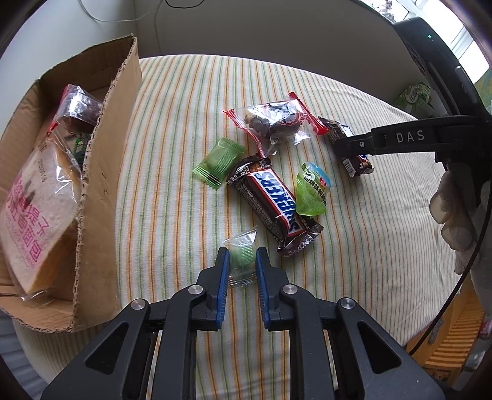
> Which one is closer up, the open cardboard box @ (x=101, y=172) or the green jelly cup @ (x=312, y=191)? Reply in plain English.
The open cardboard box is closer to the camera.
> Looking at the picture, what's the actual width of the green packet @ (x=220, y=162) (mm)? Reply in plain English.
23 mm, roughly.
